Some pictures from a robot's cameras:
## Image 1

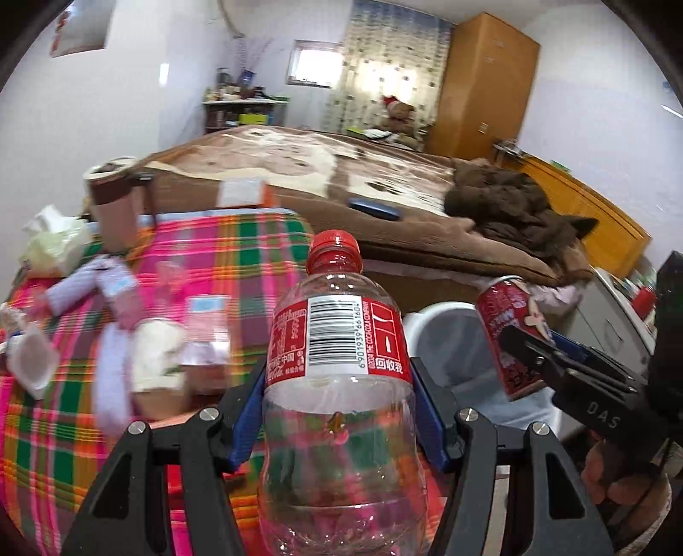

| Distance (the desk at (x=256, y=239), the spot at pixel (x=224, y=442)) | 33.9cm |
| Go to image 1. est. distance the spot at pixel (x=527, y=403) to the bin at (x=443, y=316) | 18.5cm |
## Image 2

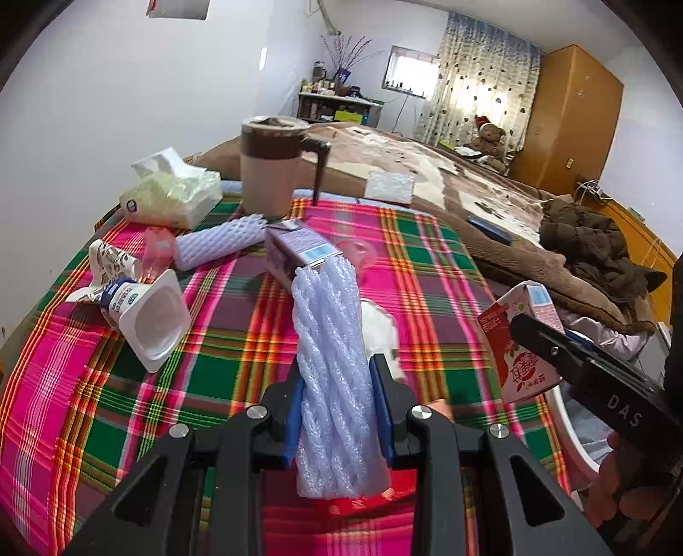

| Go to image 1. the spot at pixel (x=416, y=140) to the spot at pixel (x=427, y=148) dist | 13.3cm |
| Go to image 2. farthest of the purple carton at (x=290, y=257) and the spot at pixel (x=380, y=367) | the purple carton at (x=290, y=257) |
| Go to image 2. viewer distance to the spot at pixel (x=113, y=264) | 18.1cm |
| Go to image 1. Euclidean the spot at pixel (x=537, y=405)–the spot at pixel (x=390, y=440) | 33.3cm |
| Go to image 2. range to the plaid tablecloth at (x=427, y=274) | 31.1cm |
